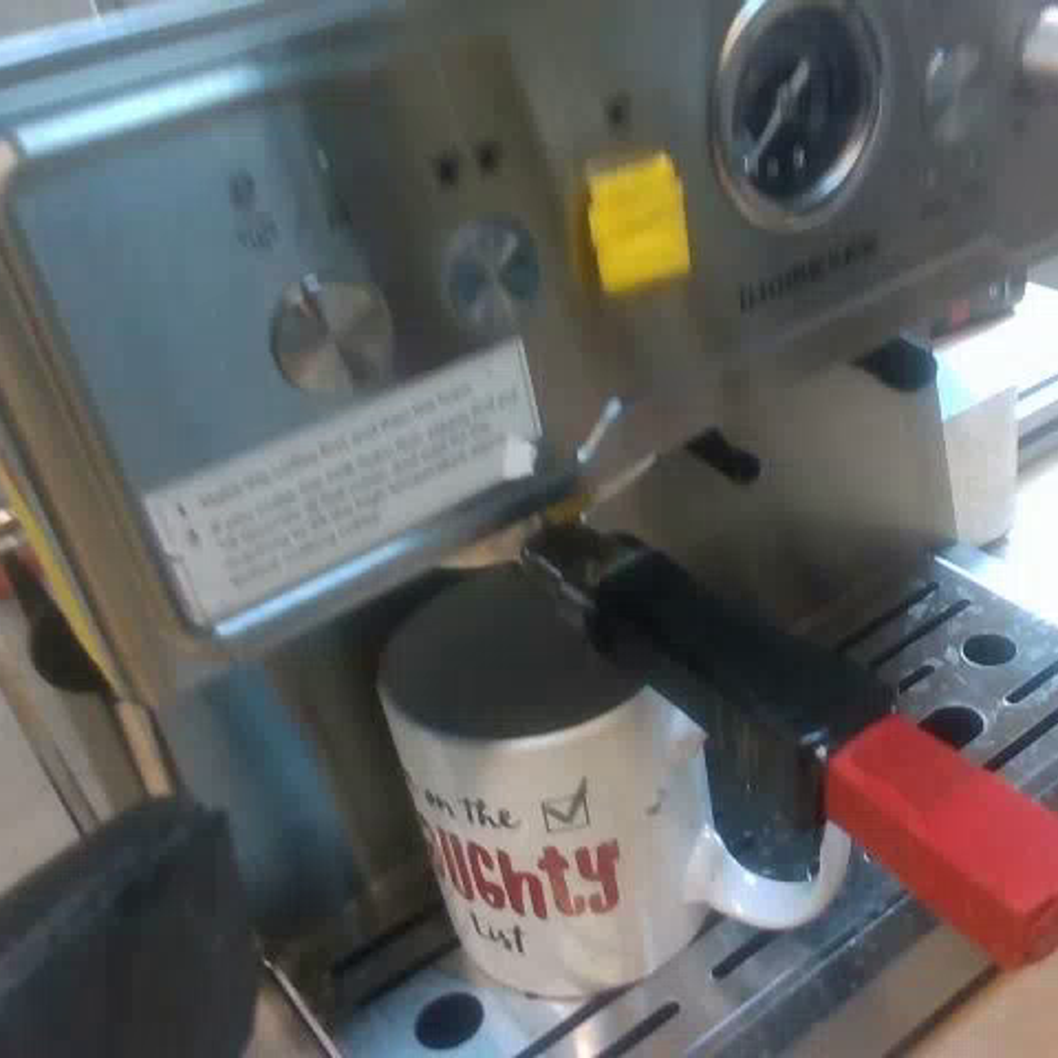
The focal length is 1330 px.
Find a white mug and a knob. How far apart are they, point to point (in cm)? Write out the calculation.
White mug: pixel (543, 849), depth ≈ 33.6 cm
Knob: pixel (331, 333), depth ≈ 21.4 cm
Gap in the image plane ≈ 11.0 cm
Depth gap = 33.6 - 21.4 = 12.2 cm
Straight-line distance = √(gap in the image plane² + depth gap²) = √(11.0² + 12.2²) = 16.4 cm
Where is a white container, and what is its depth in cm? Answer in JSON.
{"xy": [979, 452], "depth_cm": 59.0}
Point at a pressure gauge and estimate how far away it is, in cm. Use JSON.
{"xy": [799, 100], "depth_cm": 26.1}
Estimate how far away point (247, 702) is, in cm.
35.7
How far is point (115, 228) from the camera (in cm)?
18.8
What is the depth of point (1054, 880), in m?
0.21
